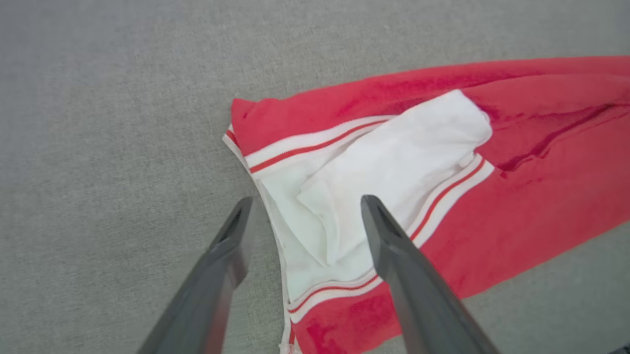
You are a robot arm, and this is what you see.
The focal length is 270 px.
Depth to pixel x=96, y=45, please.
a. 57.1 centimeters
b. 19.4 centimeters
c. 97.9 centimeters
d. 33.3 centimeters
b
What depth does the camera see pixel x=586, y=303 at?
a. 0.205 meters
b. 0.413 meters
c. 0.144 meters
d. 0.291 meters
a
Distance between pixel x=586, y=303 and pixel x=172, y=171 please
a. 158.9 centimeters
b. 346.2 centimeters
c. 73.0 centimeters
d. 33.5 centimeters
d
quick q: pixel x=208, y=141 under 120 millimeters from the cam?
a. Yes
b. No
b
